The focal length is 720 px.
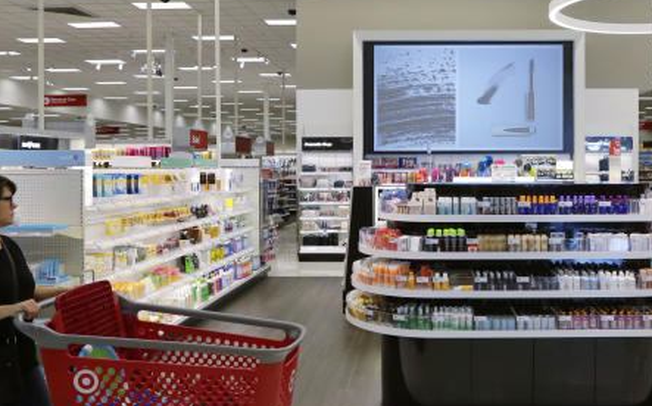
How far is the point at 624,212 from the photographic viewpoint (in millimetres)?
4657

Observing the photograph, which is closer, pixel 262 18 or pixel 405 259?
pixel 405 259

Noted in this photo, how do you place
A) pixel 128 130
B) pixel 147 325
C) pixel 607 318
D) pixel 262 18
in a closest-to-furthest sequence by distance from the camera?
pixel 147 325, pixel 607 318, pixel 262 18, pixel 128 130

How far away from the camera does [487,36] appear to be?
1090 cm

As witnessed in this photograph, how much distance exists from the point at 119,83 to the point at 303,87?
1395 cm

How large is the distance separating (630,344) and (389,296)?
163cm

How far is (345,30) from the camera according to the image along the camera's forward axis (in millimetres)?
11742

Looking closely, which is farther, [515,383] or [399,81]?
[399,81]

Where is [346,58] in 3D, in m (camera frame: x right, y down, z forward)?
(0.37, -2.40, 11.79)

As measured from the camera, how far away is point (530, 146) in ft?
36.4

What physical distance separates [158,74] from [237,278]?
1159cm

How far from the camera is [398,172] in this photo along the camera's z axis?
10.7 m

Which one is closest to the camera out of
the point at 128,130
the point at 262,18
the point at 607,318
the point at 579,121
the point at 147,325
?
the point at 147,325

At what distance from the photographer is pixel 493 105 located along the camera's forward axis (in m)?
11.1

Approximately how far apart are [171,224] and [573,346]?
470 cm

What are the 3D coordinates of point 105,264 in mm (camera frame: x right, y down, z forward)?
(-1774, 492, 6064)

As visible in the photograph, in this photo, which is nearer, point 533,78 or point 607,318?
point 607,318

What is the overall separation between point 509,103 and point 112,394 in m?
9.26

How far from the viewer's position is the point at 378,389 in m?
5.44

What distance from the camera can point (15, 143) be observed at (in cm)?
999

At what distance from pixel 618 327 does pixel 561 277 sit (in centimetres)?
48

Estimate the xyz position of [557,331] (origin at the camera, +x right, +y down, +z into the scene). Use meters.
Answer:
(1.51, 0.84, 4.54)

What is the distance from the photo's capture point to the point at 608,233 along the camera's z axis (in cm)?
471
